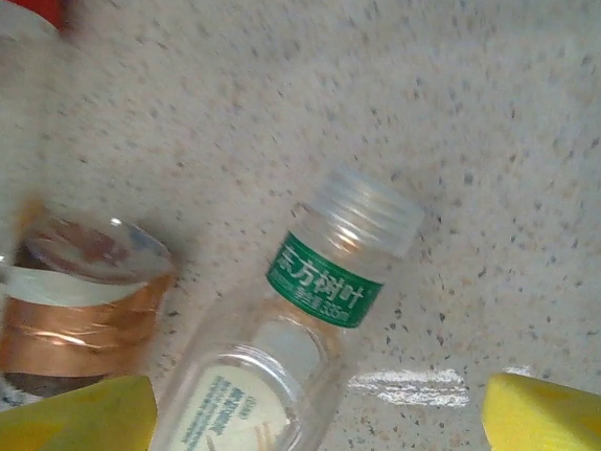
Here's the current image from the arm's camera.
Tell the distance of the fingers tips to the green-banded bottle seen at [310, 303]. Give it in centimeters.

4.2 cm in a straight line.

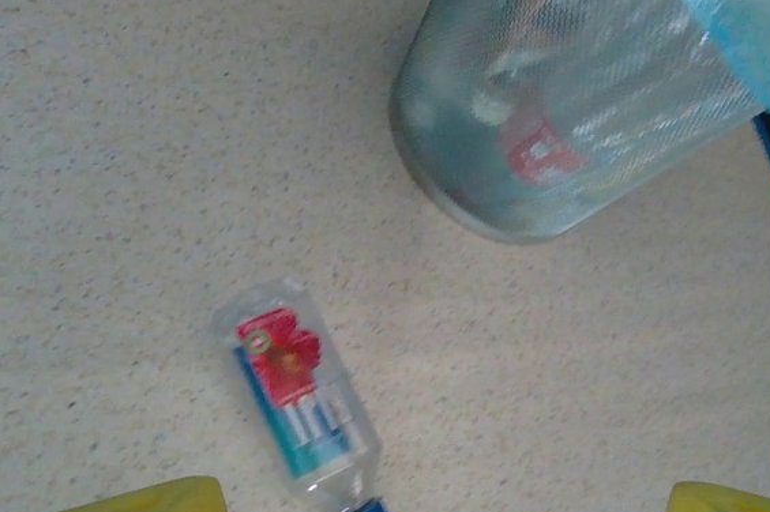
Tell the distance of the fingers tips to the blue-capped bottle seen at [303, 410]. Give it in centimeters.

20.8 cm in a straight line.

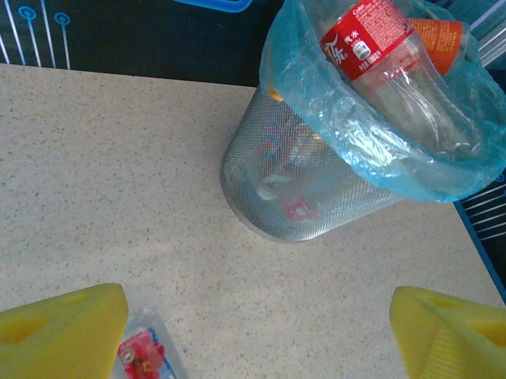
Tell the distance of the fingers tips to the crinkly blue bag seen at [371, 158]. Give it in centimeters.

16.7 cm in a straight line.

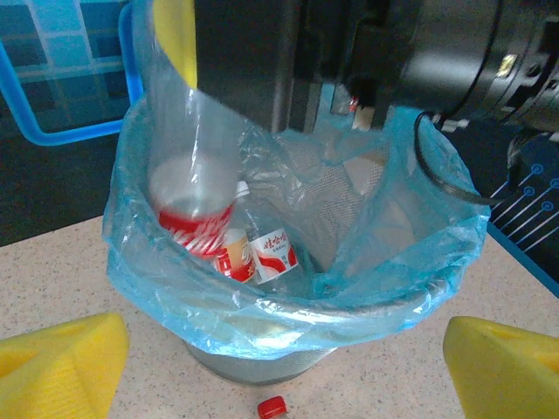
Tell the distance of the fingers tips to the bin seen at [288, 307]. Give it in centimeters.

8.0 cm in a straight line.

